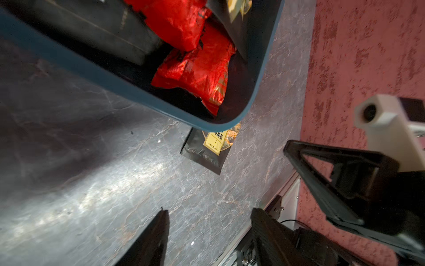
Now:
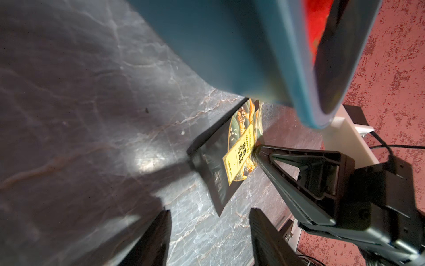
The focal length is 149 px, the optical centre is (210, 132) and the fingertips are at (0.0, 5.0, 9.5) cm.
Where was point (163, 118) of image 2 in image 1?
[143, 135]
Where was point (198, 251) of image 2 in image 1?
[188, 221]
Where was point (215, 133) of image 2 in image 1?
[190, 134]
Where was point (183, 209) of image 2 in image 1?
[169, 191]
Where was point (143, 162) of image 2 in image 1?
[135, 163]
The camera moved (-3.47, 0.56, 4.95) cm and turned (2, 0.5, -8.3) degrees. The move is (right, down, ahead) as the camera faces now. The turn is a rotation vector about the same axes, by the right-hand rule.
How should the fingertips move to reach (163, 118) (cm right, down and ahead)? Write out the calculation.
In image 1: (143, 135)
Lens distortion: small
With the camera's turn undone = (143, 135) rotated by (-2, -0.5, 8.3) degrees = (141, 130)
Parallax in x = 141 - 163 = -22 px
Pixels from centre = 141 - 210 = -69 px
Depth = (focal length · move right - pixels from centre · move ahead) / parallax = (149 · (-3.47) - (-69) · 4.95) / (-22) = (-517.03 - (-341.55)) / (-22) = -175.48 / (-22) = 8.0 cm
Right of the camera = (x - centre x) · depth / focal length = (163 - 210) · 8.0 / 149 = -2.5 cm
Down from the camera = (y - centre y) · depth / focal length = (118 - 132) · 8.0 / 149 = -0.8 cm
From the fingertips = (right, down, depth) - fingertips = (-2.5, -0.8, 8.0) - (0.0, 5.0, 9.5) = (-2.5, -5.8, -1.5) cm
If I closed now, would that point be between the fingertips? no
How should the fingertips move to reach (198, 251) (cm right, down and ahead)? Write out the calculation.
In image 1: (188, 221)
Lens distortion: small
With the camera's turn undone = (188, 221) rotated by (-2, -0.5, 8.3) degrees = (173, 224)
Parallax in y = 224 - 251 = -27 px
Pixels from centre = 224 - 132 = 92 px
Depth = (focal length · move down - pixels from centre · move ahead) / parallax = (149 · 0.56 - 92 · 4.95) / (-27) = (83.44 - 455.4) / (-27) = -371.96 / (-27) = 13.8 cm
Right of the camera ≈ -1.2 cm
Down from the camera ≈ 10.4 cm
From the fingertips = (right, down, depth) - fingertips = (-1.2, 10.4, 13.8) - (0.0, 5.0, 9.5) = (-1.2, 5.4, 4.3) cm
If I closed now, would that point be between the fingertips? no
